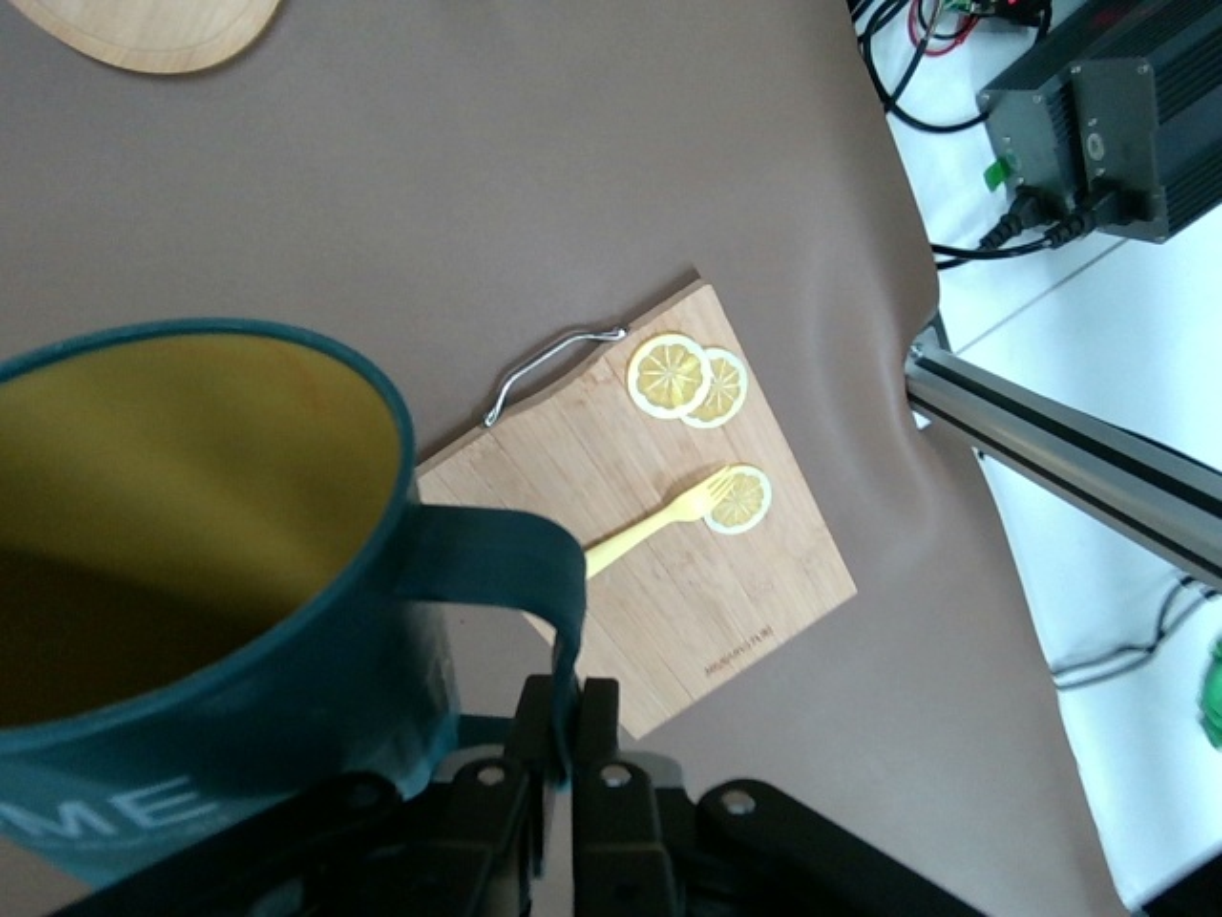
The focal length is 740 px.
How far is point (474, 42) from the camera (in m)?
0.40
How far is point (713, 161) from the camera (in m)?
0.47
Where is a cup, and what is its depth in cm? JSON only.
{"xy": [226, 564], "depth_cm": 16.2}
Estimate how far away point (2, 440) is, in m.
0.12
